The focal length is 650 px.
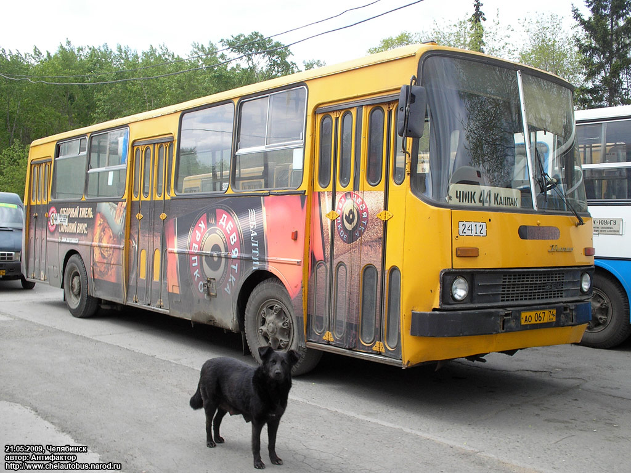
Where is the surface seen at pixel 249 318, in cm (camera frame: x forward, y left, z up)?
(737, 75, -93)

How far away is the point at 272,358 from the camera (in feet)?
14.1

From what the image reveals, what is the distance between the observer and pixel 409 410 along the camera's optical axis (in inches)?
233

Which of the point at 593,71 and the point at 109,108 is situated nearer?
the point at 593,71

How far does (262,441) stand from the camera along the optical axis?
4.96m

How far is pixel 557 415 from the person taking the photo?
5.78m

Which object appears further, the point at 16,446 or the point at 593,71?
the point at 593,71

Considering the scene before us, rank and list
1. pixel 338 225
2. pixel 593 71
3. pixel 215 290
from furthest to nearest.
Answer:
pixel 593 71
pixel 215 290
pixel 338 225

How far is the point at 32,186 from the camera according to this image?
13.1 m

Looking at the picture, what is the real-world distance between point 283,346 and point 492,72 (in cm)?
346

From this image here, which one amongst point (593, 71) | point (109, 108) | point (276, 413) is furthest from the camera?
point (109, 108)

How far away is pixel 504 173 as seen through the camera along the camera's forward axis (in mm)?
5902

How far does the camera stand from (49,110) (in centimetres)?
5181

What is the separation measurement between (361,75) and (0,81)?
173 ft

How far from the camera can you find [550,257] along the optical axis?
6051 millimetres

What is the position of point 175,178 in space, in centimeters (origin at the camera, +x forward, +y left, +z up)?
(891, 192, 79)

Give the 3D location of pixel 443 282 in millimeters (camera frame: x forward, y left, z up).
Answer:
(5379, -1065, -386)

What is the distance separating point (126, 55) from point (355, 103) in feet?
222

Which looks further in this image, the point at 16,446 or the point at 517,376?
the point at 517,376

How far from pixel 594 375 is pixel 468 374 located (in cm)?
147

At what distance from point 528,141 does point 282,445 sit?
3542 millimetres

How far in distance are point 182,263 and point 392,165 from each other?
3900 millimetres

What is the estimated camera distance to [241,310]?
7.60 metres
